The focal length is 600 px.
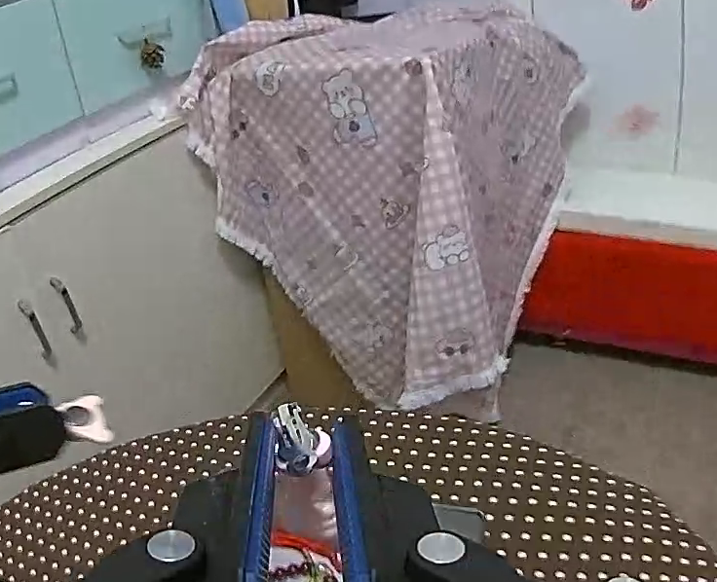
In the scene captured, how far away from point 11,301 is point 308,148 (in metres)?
0.558

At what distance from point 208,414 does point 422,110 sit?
76.7 centimetres

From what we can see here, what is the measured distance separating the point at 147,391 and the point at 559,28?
1.281 metres

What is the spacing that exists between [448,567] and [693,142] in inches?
62.74

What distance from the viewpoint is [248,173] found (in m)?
1.117

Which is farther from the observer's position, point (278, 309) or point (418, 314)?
point (278, 309)

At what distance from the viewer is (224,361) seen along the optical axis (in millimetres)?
1254

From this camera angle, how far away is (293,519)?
318mm

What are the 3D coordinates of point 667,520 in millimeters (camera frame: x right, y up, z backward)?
(185, -133, -303)

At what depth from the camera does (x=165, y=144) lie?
1008 mm

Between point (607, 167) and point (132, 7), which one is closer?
point (132, 7)

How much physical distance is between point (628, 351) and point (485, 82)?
32.02 inches

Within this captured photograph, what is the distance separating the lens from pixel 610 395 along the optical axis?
4.363 feet

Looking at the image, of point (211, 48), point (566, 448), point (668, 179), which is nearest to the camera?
point (211, 48)

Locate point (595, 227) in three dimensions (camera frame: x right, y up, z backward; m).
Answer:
(0.546, 0.143, -1.303)

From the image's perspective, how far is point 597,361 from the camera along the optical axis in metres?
1.436

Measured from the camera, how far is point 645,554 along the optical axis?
0.945ft

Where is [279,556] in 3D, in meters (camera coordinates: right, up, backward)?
(-0.043, -0.153, -0.323)

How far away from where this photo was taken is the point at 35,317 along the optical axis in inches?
32.06

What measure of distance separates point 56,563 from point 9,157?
2.429 ft

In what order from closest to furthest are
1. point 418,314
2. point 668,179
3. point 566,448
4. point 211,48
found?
point 418,314
point 211,48
point 566,448
point 668,179

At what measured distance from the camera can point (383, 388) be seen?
1183 millimetres

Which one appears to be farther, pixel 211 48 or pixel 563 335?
pixel 563 335
